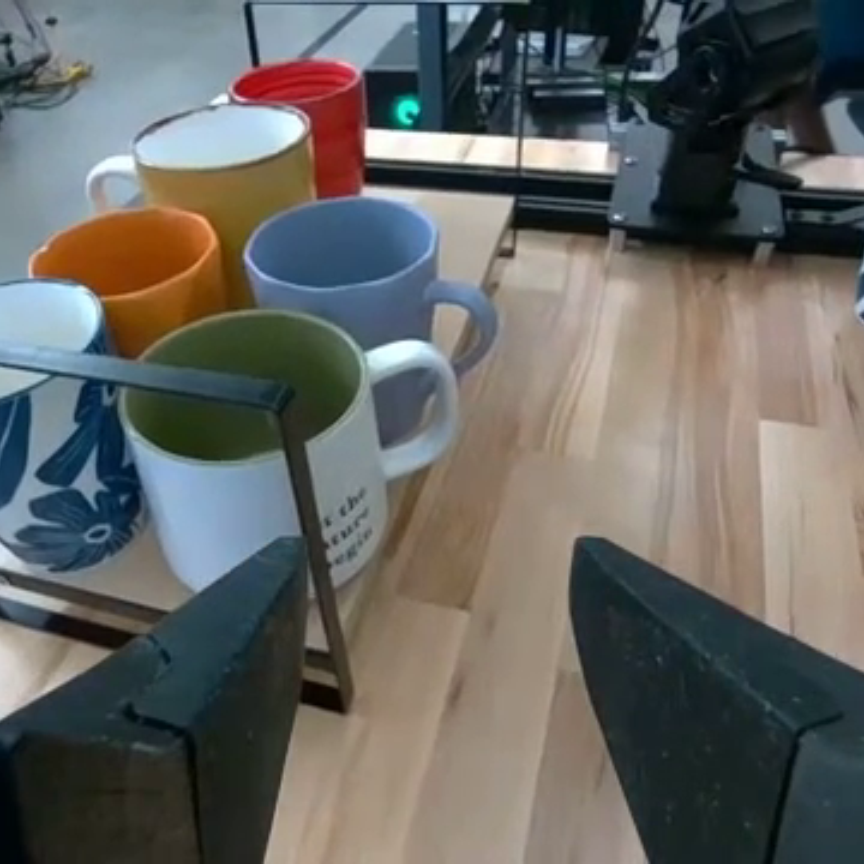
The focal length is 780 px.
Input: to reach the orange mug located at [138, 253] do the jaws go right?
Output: No
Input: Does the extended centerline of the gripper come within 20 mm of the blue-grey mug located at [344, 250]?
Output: No
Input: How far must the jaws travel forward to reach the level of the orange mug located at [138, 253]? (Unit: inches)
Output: 11.9 in
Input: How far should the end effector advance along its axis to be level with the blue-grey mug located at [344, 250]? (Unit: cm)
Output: 29.8 cm
